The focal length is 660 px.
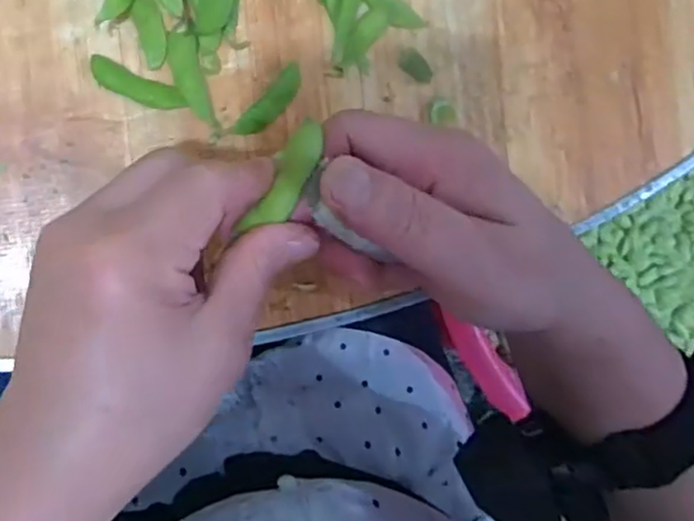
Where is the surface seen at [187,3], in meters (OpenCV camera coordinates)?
(-0.067, -0.108, 0.258)

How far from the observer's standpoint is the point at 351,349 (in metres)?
0.484

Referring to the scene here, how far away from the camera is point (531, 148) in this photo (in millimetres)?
315

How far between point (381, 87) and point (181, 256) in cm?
14.9

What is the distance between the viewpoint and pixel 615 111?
1.069 feet

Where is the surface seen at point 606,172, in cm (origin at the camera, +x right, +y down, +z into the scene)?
(11.6, -4.4, 32.8)

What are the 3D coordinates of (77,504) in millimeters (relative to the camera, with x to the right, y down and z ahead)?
(-75, 66, 185)

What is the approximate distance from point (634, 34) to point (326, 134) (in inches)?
7.34

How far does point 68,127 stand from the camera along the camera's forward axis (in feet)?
0.838

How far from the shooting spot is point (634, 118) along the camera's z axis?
1.076 ft

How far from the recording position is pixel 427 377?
49.4 centimetres

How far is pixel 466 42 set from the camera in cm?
30.0

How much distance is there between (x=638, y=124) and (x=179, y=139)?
0.213 m

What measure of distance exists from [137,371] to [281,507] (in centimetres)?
18.3

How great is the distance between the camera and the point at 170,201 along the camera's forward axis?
0.591 feet

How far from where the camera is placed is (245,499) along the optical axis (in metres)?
0.345
